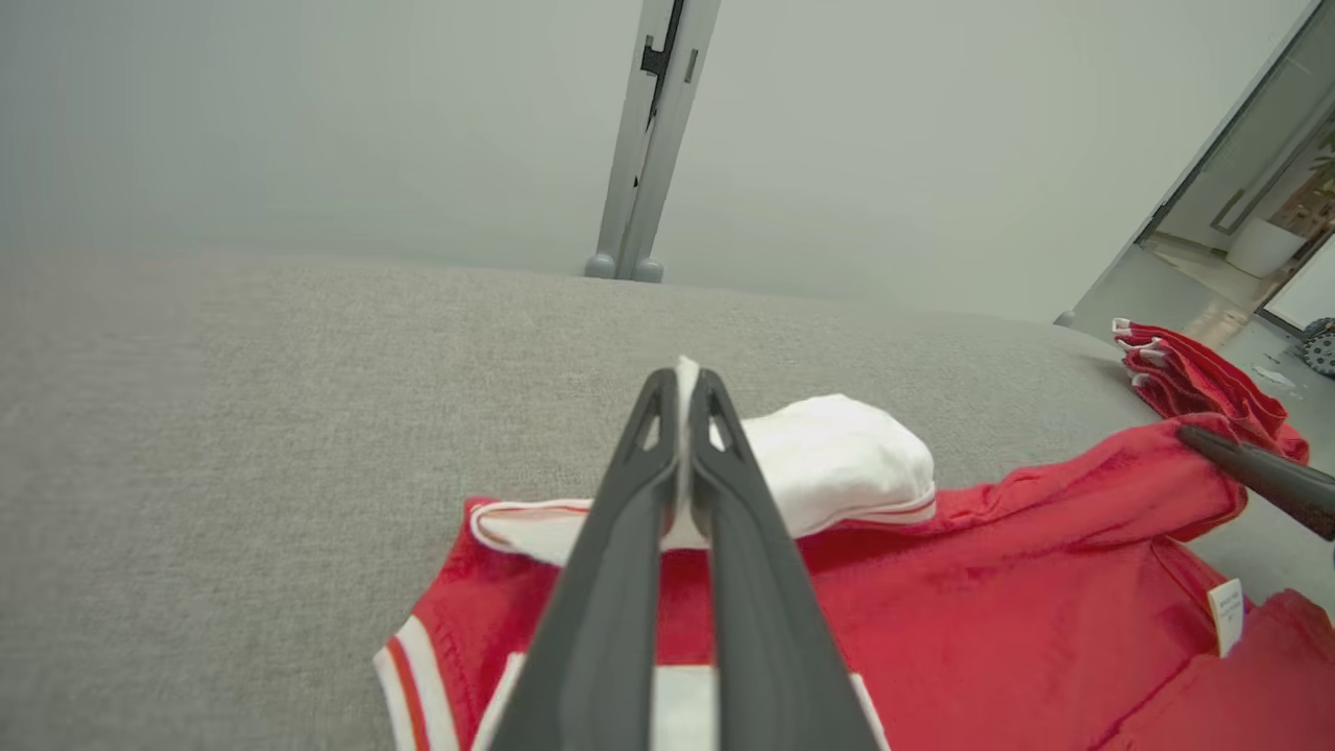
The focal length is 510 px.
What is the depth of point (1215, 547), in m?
0.303
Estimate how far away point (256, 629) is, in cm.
14.7
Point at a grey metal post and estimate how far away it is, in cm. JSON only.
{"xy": [648, 135], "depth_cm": 61.0}
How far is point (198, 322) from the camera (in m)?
0.239
